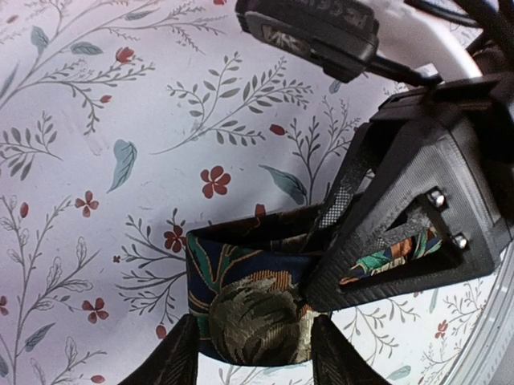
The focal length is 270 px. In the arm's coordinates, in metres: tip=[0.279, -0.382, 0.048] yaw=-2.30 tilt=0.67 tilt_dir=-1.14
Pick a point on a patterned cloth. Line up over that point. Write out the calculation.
Patterned cloth: at (249, 266)
Where the gripper would land: (255, 327)
Offset right in the image ≈ -0.004 m
Offset up in the image ≈ 0.024 m
Image right, in the arm's axes = (cos(yaw), sin(yaw)) = (cos(-2.30), sin(-2.30)) = (-0.666, -0.746)
Image up, in the arm's axes = (-sin(yaw), cos(yaw)) = (0.746, -0.666)
Move = offset right · image right + offset up · image up = -0.004 · (-0.666, -0.746) + 0.024 · (0.746, -0.666) = (0.021, -0.013) m
New position = tip + move = (0.279, -0.382) + (0.021, -0.013) = (0.300, -0.395) m
Distance to move = √(0.021² + (-0.013)²) = 0.025 m
Already lined up (within 0.02 m)? 0.025 ≥ 0.02, so no
